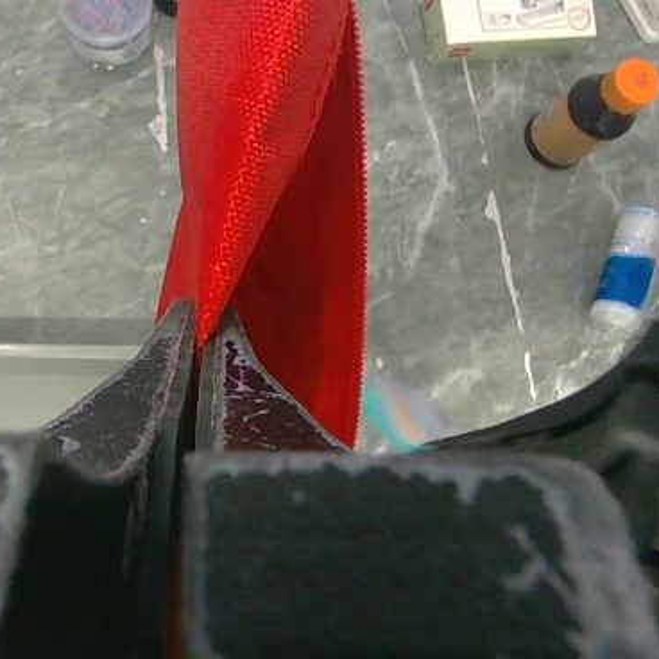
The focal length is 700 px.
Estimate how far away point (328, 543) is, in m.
0.032
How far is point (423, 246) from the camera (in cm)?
48.0
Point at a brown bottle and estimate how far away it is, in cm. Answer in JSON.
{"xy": [599, 111], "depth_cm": 43.0}
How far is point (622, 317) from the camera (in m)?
0.451
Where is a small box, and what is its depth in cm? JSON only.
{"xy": [482, 15], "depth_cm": 48.5}
